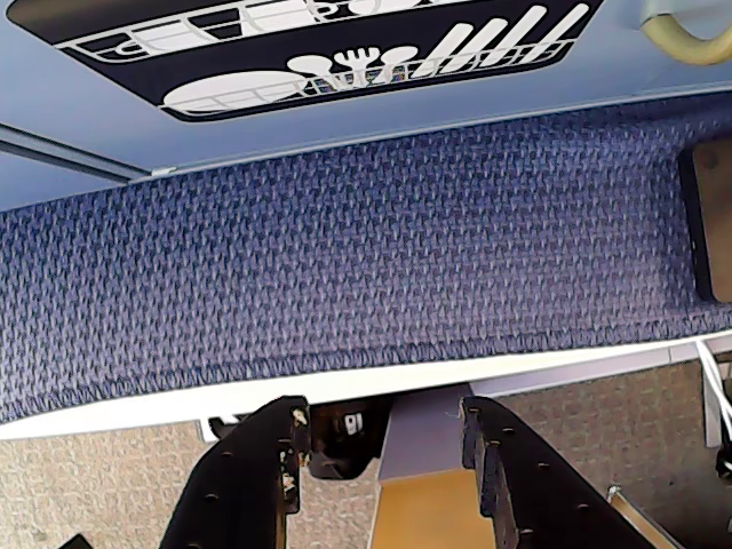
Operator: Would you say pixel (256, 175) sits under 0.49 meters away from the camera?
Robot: yes
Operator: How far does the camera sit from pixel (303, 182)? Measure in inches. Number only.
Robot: 12.4
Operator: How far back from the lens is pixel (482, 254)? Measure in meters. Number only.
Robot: 0.319
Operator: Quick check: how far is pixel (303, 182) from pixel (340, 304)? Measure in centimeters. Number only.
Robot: 5.4
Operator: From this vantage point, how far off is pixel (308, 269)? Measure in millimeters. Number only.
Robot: 319
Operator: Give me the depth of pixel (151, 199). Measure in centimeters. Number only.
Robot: 31.5
